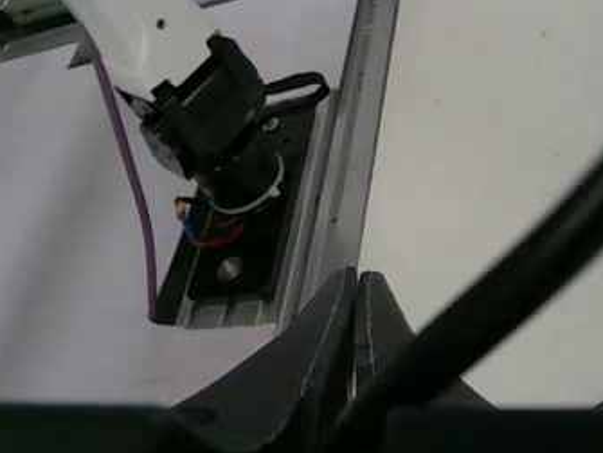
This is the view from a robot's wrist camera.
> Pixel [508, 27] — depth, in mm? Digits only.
574
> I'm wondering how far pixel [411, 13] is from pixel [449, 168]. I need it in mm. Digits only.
209
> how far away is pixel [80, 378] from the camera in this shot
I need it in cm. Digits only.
54.1
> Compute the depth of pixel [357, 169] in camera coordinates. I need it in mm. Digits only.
553
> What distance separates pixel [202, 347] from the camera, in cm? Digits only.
50.7
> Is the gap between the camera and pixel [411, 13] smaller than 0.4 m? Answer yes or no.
No.
